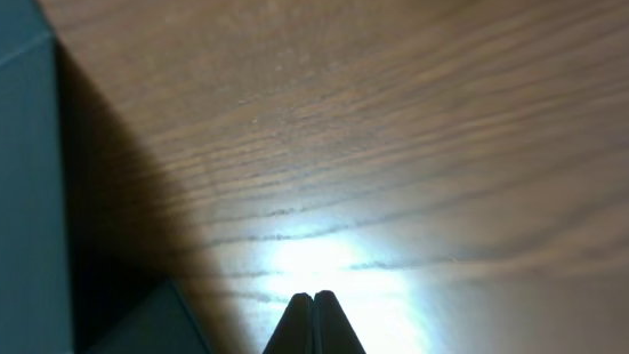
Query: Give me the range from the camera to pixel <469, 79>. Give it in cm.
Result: Depth: 17.4 centimeters.
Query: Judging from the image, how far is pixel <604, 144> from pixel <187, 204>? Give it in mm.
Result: Approximately 222 millimeters.
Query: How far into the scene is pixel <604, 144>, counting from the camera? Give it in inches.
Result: Looks like 6.7 inches.
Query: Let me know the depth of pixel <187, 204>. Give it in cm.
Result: Roughly 23.0 centimeters from the viewpoint.
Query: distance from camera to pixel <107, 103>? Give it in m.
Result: Maybe 0.221 meters.
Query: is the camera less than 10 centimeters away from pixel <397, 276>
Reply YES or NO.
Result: NO
